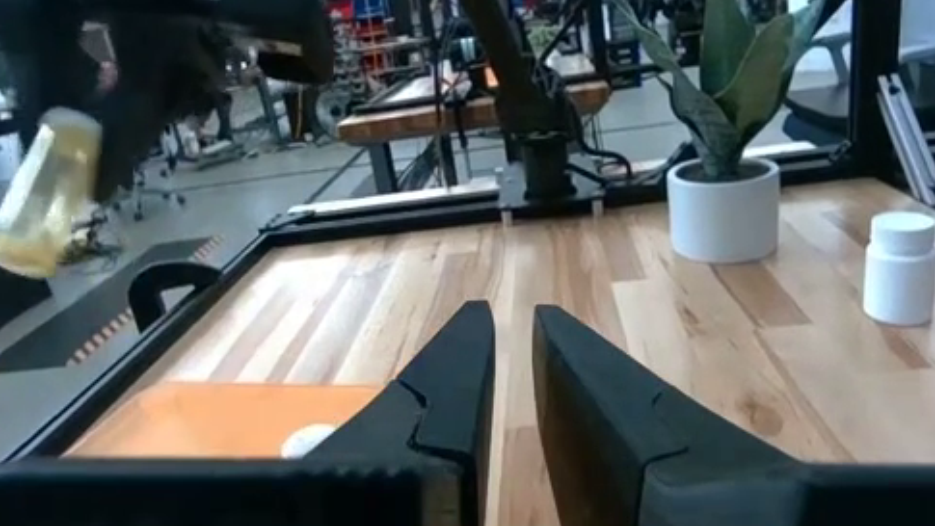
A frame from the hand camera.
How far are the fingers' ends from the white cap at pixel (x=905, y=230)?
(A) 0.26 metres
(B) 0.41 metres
(B) 0.41 metres
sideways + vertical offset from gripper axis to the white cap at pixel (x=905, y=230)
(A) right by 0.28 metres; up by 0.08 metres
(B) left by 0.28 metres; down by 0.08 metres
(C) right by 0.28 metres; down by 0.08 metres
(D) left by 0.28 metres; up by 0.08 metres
(C) right by 0.28 metres; down by 0.08 metres
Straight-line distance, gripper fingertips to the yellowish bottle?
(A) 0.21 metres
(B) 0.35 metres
(A) 0.21 metres
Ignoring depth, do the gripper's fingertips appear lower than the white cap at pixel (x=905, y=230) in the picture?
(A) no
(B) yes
(B) yes
